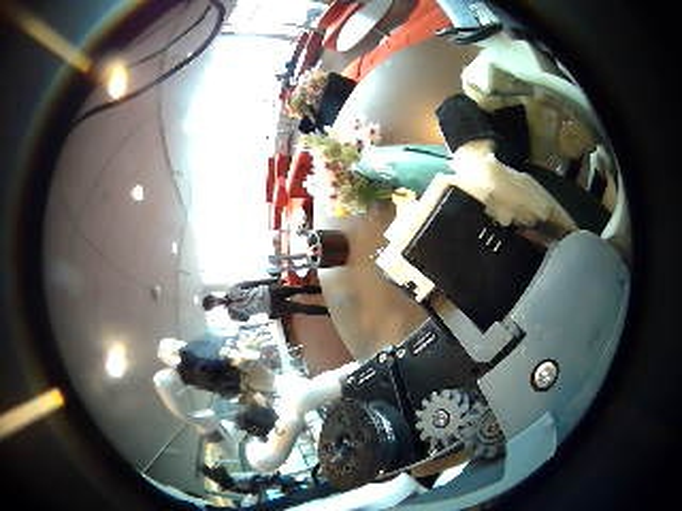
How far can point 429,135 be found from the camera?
8.68 inches

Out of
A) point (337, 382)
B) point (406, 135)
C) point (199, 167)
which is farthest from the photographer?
point (199, 167)

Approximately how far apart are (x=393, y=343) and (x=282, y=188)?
107.18 inches

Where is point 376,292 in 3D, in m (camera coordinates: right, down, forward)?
(0.100, 0.101, 0.384)

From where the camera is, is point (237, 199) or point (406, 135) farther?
point (237, 199)

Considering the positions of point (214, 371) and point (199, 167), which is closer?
point (214, 371)

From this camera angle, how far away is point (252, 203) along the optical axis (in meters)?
4.426

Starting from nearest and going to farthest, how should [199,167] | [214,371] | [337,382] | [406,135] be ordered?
[214,371] < [406,135] < [337,382] < [199,167]

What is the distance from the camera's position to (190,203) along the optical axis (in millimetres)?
3510

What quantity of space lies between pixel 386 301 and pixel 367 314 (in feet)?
0.298

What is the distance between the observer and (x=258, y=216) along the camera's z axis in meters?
4.611

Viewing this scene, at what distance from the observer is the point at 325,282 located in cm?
64.8

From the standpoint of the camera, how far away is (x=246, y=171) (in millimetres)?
4082

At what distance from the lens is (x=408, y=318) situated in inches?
11.72

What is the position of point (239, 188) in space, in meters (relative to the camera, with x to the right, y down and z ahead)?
(-2.829, -1.874, 4.134)

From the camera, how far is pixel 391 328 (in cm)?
33.9

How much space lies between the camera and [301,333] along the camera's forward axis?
3.912 metres

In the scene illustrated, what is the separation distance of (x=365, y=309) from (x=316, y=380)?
28.1 centimetres

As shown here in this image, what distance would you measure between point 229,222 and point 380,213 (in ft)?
16.871

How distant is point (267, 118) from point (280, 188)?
3554 mm

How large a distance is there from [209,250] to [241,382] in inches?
210.81

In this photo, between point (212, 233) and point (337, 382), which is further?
point (212, 233)

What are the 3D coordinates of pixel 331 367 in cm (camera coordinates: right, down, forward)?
(-7.7, 208.7, 252.5)
